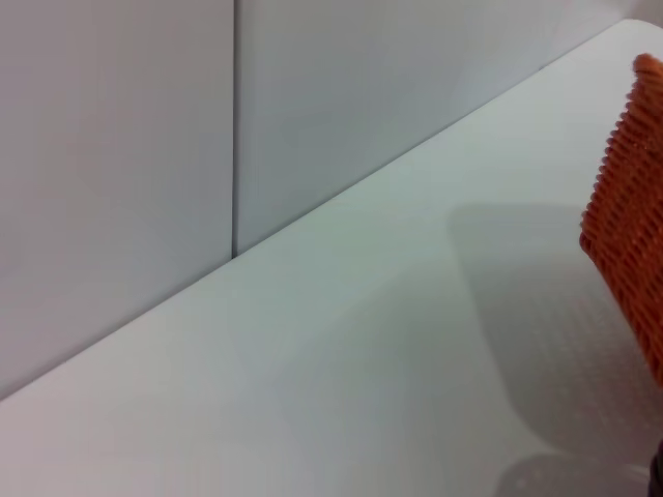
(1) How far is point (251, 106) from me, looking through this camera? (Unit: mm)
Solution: It's about 353 mm away.
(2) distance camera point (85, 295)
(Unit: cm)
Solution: It's 34.5 cm away.
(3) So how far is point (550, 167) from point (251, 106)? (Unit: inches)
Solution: 12.3 in or so.
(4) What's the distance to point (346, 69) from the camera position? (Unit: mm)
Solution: That's 403 mm.
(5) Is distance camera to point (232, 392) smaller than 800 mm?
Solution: Yes
